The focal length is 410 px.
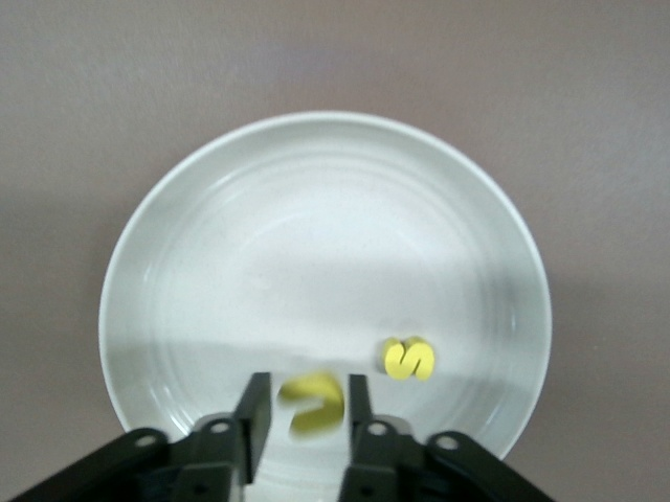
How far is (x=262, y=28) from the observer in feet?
0.585

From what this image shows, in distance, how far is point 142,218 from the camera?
0.551 feet

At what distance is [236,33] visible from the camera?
17.8cm

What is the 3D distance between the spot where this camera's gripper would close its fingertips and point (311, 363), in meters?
0.036

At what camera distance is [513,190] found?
0.628 ft

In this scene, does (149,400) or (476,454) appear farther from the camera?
(149,400)

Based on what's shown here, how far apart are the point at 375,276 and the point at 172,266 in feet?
0.307

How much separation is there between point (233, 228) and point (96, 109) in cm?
8.2

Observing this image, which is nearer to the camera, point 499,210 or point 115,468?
point 115,468

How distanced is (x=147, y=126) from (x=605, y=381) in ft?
0.848

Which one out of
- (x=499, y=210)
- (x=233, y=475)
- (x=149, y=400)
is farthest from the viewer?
(x=149, y=400)

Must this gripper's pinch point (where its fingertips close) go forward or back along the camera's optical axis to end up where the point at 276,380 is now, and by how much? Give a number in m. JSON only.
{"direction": "forward", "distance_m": 0.036}

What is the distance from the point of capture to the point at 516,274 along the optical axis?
0.586ft

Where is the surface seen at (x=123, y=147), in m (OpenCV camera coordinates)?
(-0.099, -0.048, 0.185)

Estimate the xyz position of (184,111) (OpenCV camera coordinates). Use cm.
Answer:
(-7.0, -6.4, 18.3)

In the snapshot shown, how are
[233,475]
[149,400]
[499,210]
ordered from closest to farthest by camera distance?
[233,475] → [499,210] → [149,400]

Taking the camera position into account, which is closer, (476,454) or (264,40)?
(476,454)

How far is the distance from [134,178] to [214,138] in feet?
0.138

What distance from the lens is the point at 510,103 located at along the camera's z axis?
0.185 meters

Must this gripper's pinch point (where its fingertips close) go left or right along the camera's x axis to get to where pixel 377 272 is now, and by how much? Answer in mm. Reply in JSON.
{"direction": "right", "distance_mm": 30}

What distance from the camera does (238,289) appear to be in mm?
191

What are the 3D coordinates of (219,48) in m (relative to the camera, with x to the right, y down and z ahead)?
(-0.053, -0.091, 0.179)

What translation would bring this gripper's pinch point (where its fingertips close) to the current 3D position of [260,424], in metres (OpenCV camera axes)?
(-0.017, 0.001, -0.021)

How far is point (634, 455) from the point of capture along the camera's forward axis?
0.214m

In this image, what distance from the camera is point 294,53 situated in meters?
0.180

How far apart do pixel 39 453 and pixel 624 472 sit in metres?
0.309

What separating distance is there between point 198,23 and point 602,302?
9.16 inches
